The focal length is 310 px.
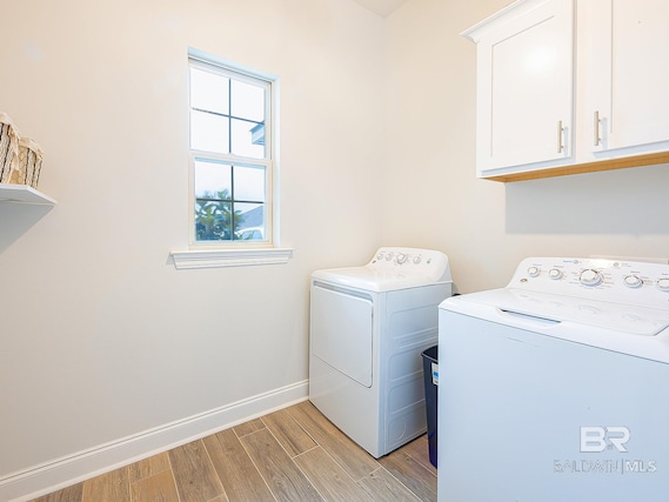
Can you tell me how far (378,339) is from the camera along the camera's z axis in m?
1.59

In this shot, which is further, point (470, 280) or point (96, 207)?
point (470, 280)

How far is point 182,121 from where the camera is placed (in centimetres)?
164

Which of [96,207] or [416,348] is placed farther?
[416,348]

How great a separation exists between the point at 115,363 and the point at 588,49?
2.50 m

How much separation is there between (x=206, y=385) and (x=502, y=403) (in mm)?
1514

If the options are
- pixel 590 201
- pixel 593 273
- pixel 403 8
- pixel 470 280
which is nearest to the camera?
pixel 593 273

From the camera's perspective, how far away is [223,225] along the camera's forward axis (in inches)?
75.6

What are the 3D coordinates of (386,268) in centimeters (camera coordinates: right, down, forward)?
(35, 12, 218)

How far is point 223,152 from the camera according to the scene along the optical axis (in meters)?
1.90

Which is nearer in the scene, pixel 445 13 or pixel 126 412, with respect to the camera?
pixel 126 412

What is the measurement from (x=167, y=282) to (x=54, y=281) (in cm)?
47

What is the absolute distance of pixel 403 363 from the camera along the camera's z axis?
1.69 meters

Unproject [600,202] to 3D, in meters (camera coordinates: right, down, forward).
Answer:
(1.23, -0.22, 1.51)

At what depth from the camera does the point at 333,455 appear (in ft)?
5.38

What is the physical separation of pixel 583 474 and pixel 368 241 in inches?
72.4

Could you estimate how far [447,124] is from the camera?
211 centimetres

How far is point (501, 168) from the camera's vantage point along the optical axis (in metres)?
1.54

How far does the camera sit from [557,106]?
4.39 feet

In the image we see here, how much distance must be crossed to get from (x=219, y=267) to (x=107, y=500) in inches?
45.4

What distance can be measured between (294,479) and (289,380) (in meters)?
0.68

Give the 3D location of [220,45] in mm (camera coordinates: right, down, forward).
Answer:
(-668, -1195, 1758)

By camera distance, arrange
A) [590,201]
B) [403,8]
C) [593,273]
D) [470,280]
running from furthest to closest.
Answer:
[403,8]
[470,280]
[590,201]
[593,273]
